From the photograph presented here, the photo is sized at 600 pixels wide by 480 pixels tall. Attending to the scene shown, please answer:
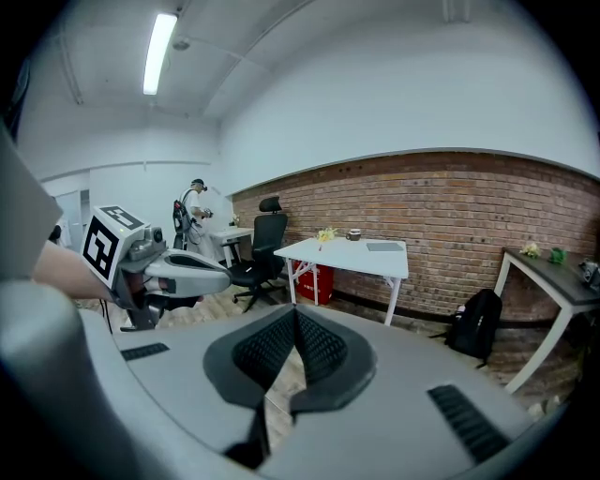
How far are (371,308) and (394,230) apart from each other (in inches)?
33.33

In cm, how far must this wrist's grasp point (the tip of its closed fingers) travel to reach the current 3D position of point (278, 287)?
175.0

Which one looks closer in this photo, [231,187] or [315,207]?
[315,207]

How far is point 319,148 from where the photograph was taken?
1232 millimetres

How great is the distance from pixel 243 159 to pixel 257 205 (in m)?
0.79

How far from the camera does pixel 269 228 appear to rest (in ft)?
5.44

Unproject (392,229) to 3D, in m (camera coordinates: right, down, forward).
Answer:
(0.807, -0.056, 1.082)

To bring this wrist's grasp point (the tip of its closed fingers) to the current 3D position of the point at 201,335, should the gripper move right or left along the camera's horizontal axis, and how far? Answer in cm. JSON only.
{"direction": "left", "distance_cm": 3.8}

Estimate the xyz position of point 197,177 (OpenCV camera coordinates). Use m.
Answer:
(-1.950, -1.132, 2.324)

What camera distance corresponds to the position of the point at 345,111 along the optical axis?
983 millimetres

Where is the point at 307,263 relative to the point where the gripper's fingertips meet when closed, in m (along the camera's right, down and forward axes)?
(0.104, 0.213, 1.218)

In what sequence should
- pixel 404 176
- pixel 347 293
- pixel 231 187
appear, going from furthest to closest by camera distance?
pixel 231 187 > pixel 347 293 > pixel 404 176

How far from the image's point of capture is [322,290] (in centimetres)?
147.1

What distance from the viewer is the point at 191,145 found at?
2135mm

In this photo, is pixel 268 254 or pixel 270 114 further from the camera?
pixel 270 114

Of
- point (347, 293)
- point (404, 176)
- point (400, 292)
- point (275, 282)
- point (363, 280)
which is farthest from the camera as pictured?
point (275, 282)

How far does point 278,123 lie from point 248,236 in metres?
1.85

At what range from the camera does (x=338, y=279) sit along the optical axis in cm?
153.0

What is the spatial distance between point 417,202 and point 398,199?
0.15 metres

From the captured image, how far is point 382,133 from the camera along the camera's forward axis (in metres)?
0.86

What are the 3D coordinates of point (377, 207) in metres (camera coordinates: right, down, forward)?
(0.696, -0.246, 1.137)

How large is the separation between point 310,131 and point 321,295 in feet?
5.68

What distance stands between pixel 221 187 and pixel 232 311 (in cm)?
243.0

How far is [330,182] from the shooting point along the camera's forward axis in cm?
138.0

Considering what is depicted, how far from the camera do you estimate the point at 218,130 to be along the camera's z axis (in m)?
2.48

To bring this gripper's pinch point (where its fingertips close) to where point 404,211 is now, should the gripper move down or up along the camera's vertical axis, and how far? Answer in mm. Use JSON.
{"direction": "up", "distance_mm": 252}

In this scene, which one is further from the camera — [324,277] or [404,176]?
[324,277]
